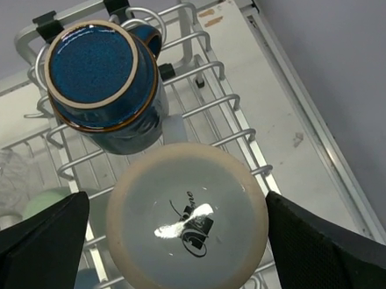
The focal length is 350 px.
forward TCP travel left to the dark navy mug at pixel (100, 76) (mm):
61
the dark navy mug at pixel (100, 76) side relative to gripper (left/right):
left
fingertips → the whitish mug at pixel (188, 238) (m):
0.020
